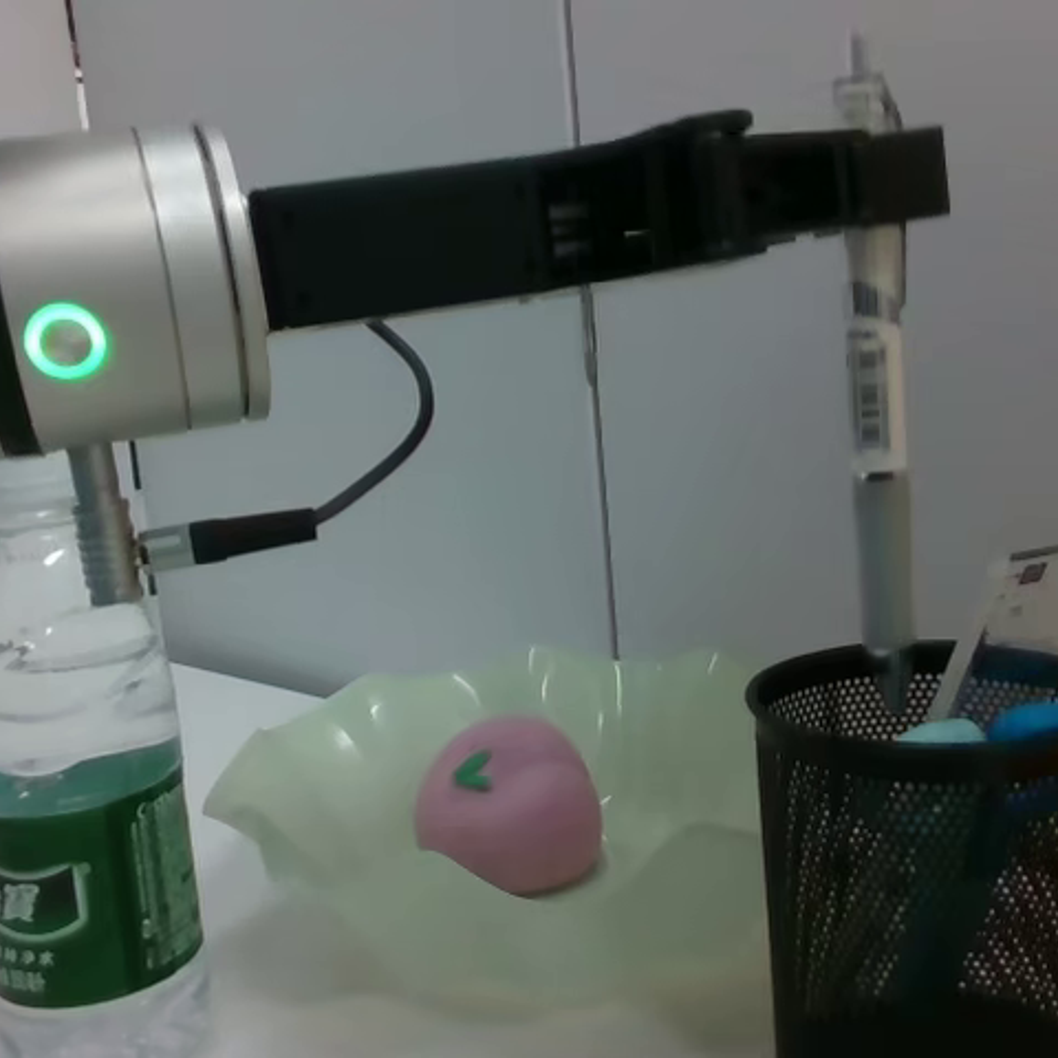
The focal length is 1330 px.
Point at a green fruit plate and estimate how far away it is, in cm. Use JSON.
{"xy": [307, 794], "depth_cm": 46.9}
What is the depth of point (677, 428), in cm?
52.1
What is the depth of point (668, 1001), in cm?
38.8
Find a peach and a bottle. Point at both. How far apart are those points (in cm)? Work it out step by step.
Peach: at (497, 803), depth ~ 45.1 cm
Bottle: at (78, 816), depth ~ 35.1 cm
Difference in the image plane ~ 11.4 cm
Depth difference = 45.1 - 35.1 = 10.0 cm
Total distance = sqrt(difference in the image plane**2 + depth difference**2) = sqrt(11.4**2 + 10.0**2) = 15.2 cm
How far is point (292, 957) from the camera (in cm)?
43.8
